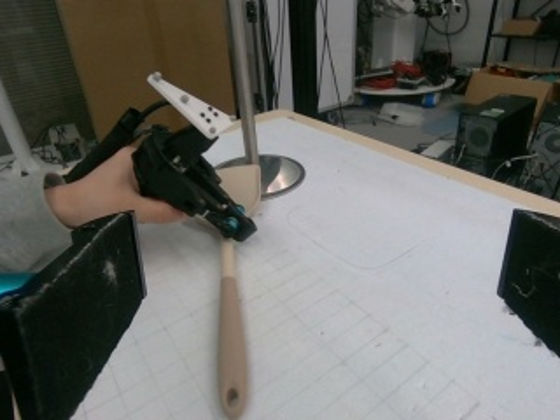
Prompt: Give an estimate of the distance between the spot at pixel <293, 119> and the spot at pixel <282, 217>. Report lengths in inches. Digits only.
Response: 15.5

Prompt: what is the distance from camera to the spot at pixel <293, 119> minus the distance to the spot at pixel <399, 237>
Report lengths in inches. Digits only.
Response: 15.4

Prompt: What is the depth value of the spot at pixel <524, 265> in inches? Digits only.
Response: 3.3

Prompt: Is the spot at pixel <282, 217> further back in the scene than the spot at pixel <457, 345>?
Response: yes

Prompt: Camera distance of the spot at pixel <154, 249> in inches? Digits only.
Response: 16.9

